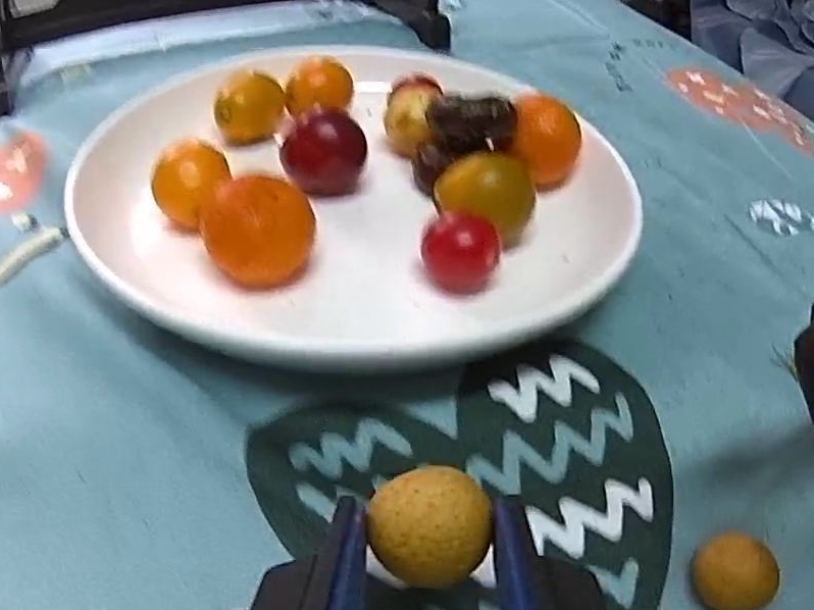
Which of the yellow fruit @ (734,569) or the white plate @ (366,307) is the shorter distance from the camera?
I'd say the yellow fruit.
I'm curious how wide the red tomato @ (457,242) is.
Close to 0.030 m.
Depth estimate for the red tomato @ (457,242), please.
Somewhere near 0.230 m.
